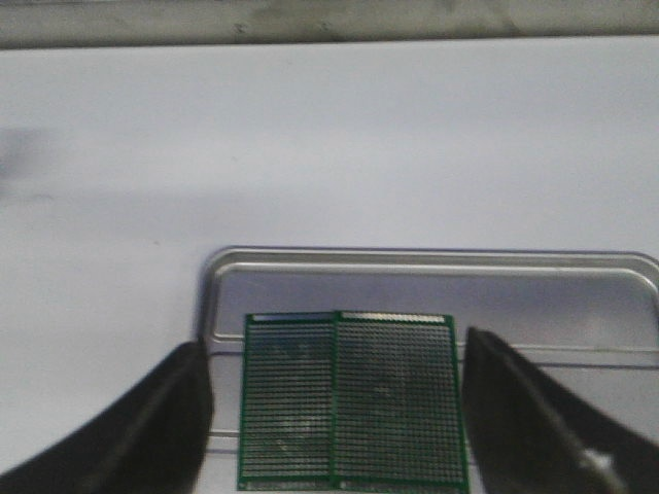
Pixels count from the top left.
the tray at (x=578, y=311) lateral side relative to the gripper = right
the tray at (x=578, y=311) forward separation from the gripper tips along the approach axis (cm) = 12.5
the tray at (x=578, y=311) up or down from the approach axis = down
